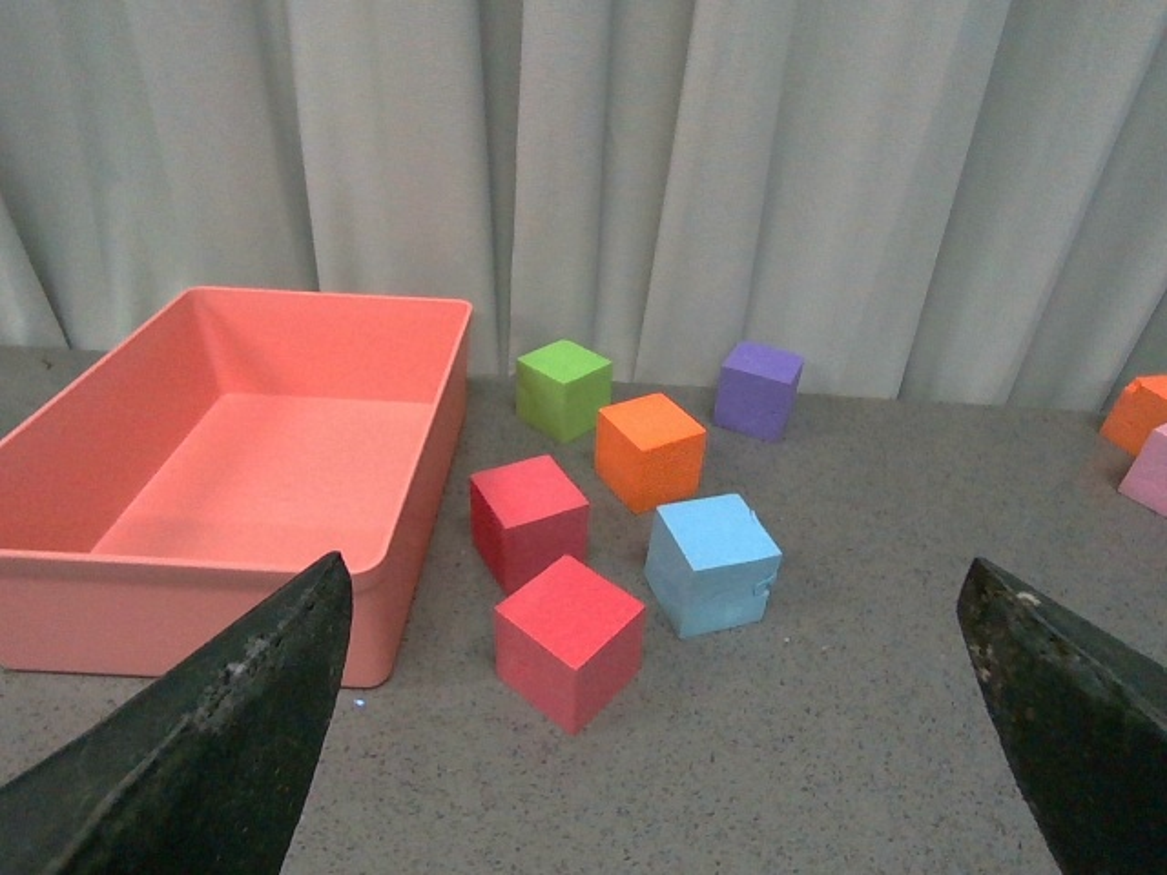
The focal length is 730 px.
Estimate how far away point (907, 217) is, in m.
0.627
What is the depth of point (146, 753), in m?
0.063
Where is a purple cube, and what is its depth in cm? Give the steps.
Position in the image: (759, 374)
Edges: (744, 432), (768, 346)
Size in the image = √((768 − 744)² + (432 − 346)²) = 89 px
True size ≈ 8.2 cm
Depth = focal length × true size / size in the image = 730 × 8.2 / 89 = 67.3 cm
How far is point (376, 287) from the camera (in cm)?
69.4
